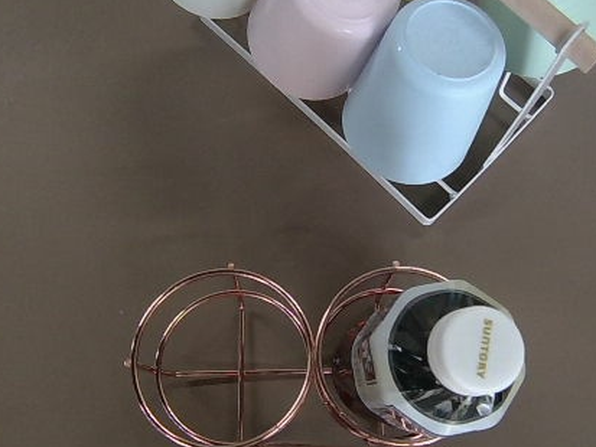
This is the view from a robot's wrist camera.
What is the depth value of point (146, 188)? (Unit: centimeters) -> 47 cm
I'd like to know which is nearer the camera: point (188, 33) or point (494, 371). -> point (494, 371)
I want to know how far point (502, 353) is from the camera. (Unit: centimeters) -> 28 cm
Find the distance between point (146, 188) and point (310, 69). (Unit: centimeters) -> 17 cm
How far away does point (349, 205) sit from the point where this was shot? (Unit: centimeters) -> 46 cm
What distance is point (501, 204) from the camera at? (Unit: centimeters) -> 45 cm
